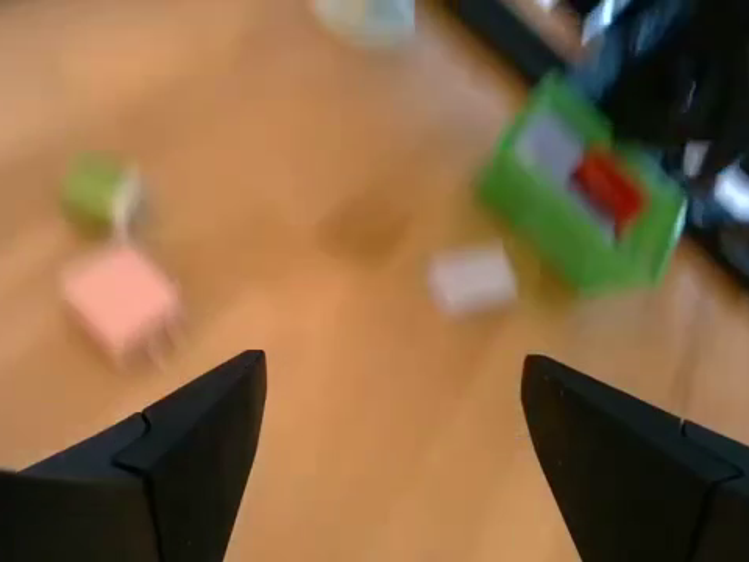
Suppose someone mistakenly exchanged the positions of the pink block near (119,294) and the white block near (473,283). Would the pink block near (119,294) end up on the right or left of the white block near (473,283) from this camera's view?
right
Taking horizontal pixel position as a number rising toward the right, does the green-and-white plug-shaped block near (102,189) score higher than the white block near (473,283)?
no
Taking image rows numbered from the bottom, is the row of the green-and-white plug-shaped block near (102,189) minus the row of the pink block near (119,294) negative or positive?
positive
